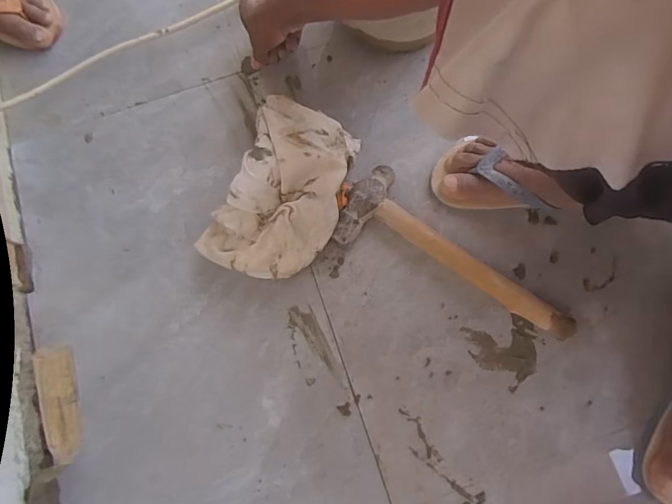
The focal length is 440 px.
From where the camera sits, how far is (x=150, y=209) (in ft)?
1.914

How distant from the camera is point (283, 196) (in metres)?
0.517

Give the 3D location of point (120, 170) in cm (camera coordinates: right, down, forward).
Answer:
(-29.4, -11.2, 60.1)

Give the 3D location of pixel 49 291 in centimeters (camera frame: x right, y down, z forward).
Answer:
(-36.2, 5.0, 55.5)

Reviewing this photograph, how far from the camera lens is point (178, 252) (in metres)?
0.566

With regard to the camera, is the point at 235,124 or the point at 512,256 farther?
the point at 235,124

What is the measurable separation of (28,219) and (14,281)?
0.089 metres

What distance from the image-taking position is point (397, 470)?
1.612 feet

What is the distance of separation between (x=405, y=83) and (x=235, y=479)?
1.805 feet

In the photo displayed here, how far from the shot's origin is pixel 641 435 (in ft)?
1.622

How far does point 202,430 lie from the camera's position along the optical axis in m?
0.509

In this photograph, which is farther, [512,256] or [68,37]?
[68,37]

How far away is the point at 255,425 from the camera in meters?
0.512

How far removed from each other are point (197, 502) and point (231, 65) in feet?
1.865

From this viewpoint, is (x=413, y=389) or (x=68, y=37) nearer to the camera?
(x=413, y=389)

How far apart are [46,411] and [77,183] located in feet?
1.028

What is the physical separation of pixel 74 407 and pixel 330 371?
0.269m

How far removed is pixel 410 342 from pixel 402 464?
0.445ft

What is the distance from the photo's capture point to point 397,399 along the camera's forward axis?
0.513 metres

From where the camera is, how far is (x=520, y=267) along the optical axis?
1.785 feet

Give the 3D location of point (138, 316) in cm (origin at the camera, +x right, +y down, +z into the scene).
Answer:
(-24.5, 8.0, 54.6)
